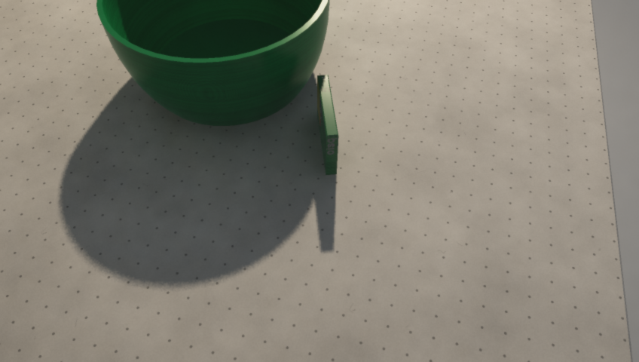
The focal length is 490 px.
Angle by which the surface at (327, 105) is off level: 1°
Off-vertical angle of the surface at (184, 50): 90°
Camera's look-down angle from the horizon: 54°
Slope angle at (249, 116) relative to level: 66°
